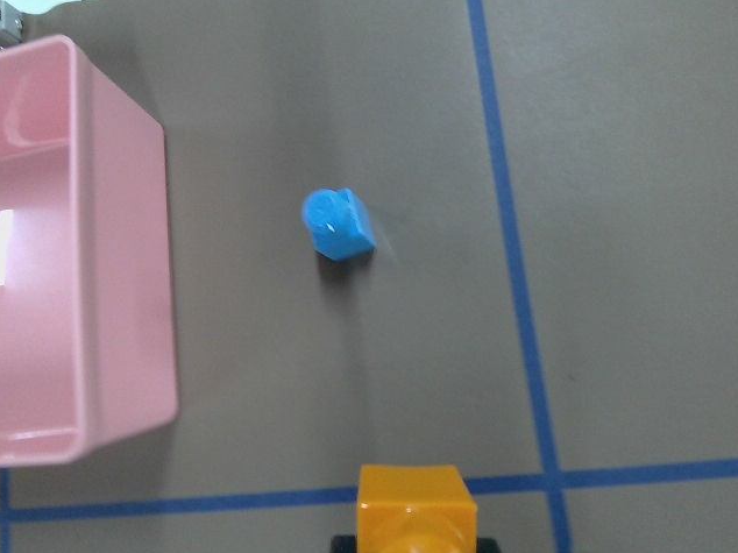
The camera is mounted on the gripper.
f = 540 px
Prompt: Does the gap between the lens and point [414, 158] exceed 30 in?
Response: No

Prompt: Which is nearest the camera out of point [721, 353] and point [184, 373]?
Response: That's point [721, 353].

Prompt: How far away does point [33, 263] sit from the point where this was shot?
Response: 16.7 in or so.

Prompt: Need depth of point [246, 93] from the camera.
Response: It's about 15.8 in away.

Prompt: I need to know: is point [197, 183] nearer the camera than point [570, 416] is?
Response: No

